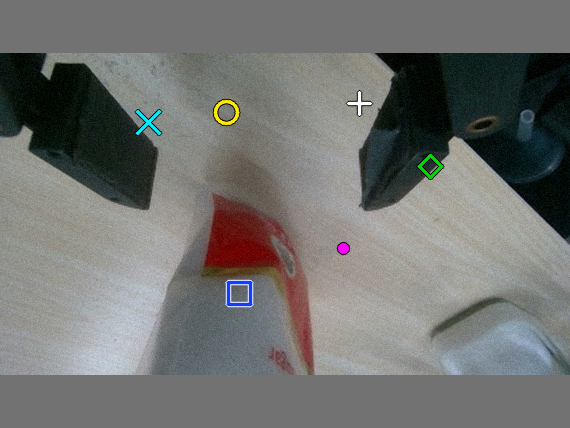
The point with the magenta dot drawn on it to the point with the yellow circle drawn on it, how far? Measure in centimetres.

Around 10.9 centimeters, point to point.

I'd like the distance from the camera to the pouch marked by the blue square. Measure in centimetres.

Roughly 9.7 centimeters from the viewpoint.

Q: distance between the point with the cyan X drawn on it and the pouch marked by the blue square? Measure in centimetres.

roughly 9.4 centimeters

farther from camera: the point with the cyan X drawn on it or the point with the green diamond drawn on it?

The point with the cyan X drawn on it, it's more distant.

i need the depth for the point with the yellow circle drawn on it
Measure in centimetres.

It's about 13.6 centimeters away.

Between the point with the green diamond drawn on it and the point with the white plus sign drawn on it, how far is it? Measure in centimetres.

Around 8.0 centimeters.

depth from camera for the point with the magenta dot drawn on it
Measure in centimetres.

Roughly 18.9 centimeters.

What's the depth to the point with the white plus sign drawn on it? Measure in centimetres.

13.7 centimeters, roughly.

